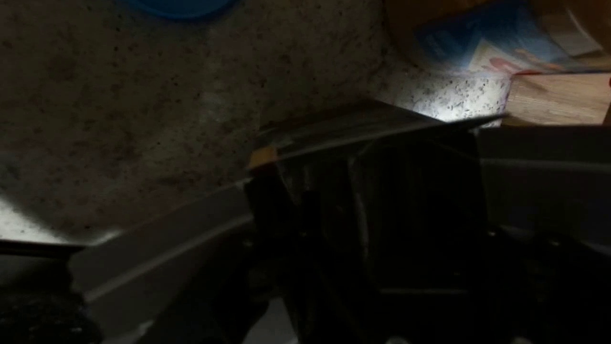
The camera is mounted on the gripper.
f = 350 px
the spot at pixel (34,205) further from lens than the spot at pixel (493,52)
yes

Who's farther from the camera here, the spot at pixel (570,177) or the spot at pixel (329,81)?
the spot at pixel (329,81)

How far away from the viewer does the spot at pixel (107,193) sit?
0.244 meters

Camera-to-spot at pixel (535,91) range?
0.261 meters

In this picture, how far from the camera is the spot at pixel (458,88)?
0.258 meters

